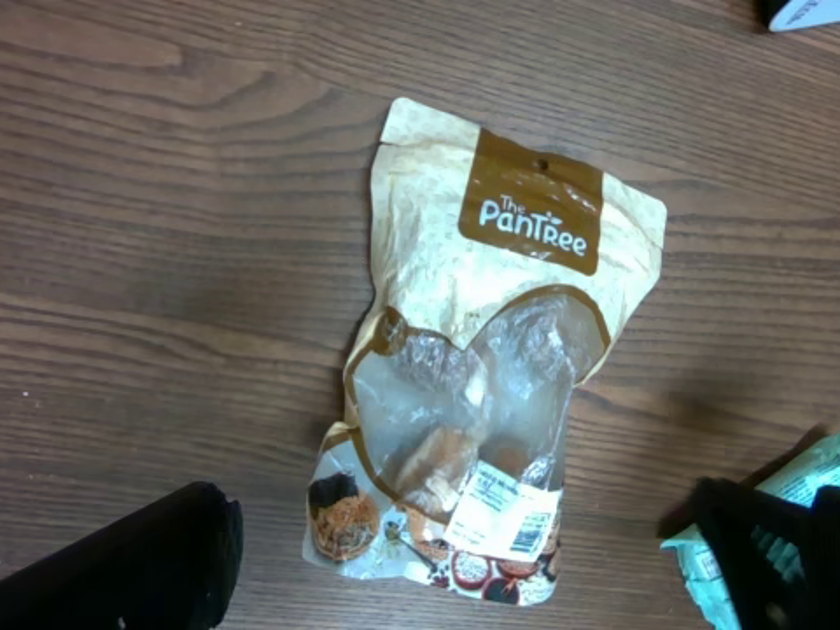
[request] what's the forward distance to the tan pouch @ [518, 238] from the fingertips along the approach axis
(Unit: centimetres)
[reply] Approx. 18.0 cm.
[request] remaining fingertip advance to the white barcode sticker @ [506, 510]? (Unit: centimetres)
[reply] The white barcode sticker @ [506, 510] is 12.8 cm ahead.
[request] How far must the fingertips go to be at the green packet @ [833, 464]? (Unit: centimetres)
[reply] It's 29.2 cm.
[request] Estimate how far the tan pouch @ [518, 238] sits to the left or right of the gripper tips. (Unit: centimetres)
[reply] Close to 0.8 cm to the right.
